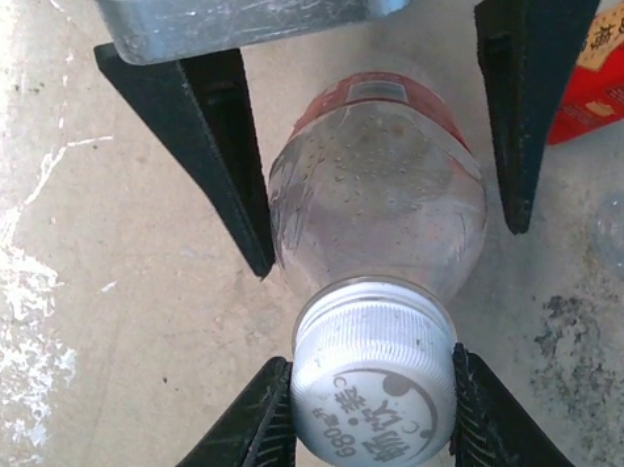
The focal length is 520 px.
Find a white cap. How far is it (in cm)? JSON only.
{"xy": [373, 396], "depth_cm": 8.5}
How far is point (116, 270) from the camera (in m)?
0.28
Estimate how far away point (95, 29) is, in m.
0.29
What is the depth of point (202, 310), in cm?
29.3
